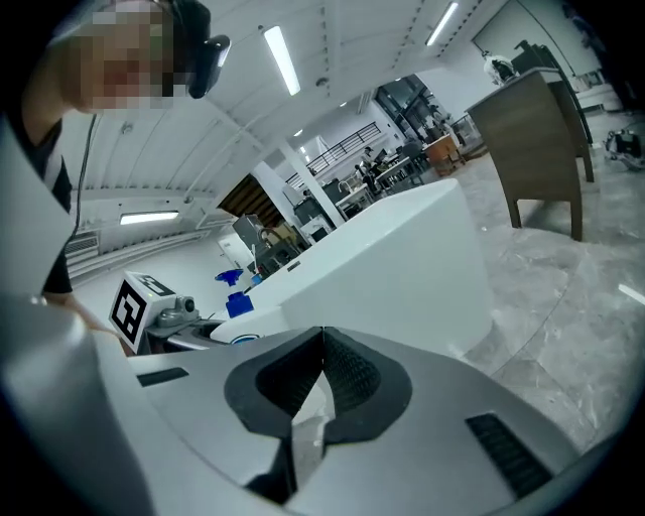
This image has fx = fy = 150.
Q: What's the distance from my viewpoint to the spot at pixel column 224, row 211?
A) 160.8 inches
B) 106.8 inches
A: A)
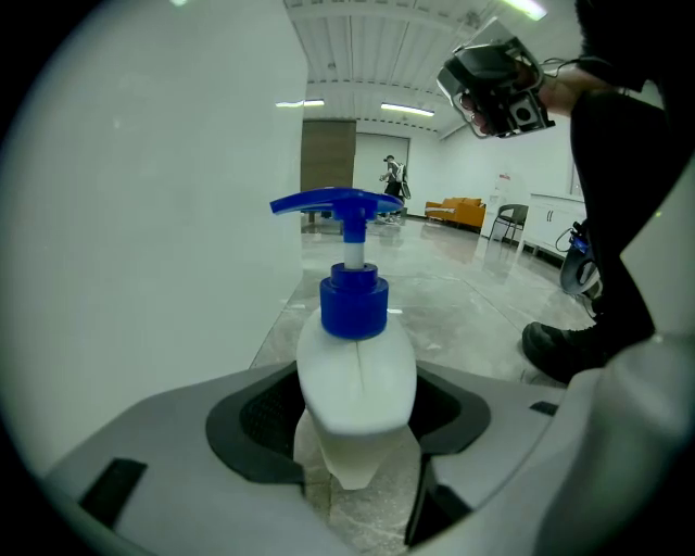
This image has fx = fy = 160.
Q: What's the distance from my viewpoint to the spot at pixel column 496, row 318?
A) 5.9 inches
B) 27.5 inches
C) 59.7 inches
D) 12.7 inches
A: D)
